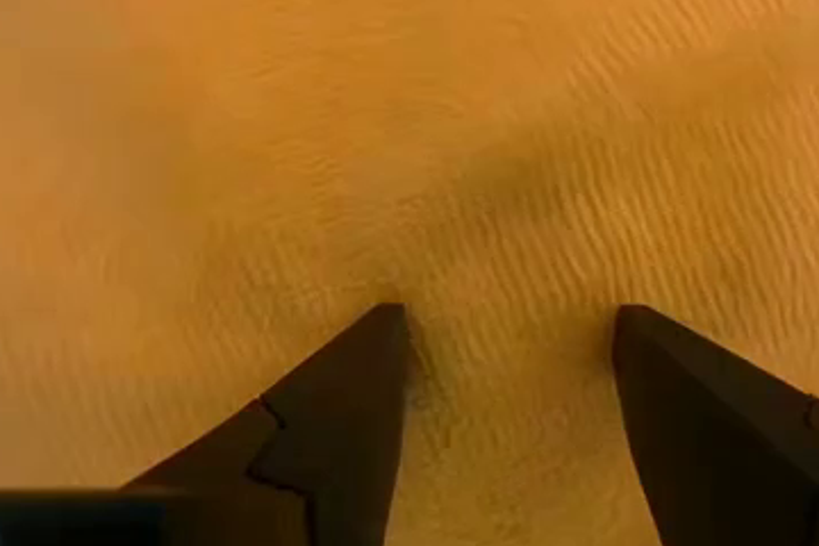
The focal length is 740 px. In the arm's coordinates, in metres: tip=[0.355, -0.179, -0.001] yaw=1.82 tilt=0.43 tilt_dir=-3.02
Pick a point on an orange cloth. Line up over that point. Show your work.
Orange cloth: at (458, 64)
Going straight down, the gripper lands at: (526, 331)
Gap right in the picture ~ -0.010 m
Gap up in the picture ~ 0.039 m
Picture right, in the arm's axes = (cos(yaw), sin(yaw)) = (cos(1.82), sin(1.82)) = (-0.247, 0.969)
Picture up, in the arm's axes = (-sin(yaw), cos(yaw)) = (-0.969, -0.247)
Move = gap right * picture right + gap up * picture up = -0.010 * (-0.247, 0.969) + 0.039 * (-0.969, -0.247) = (-0.035, -0.019) m
Target = tip + move = (0.355, -0.179) + (-0.035, -0.019) = (0.320, -0.198) m
Length of the move = sqrt((-0.035)**2 + (-0.019)**2) = 0.040 m
Lined up before the move (within 0.02 m)? 0.040 >= 0.02, so no
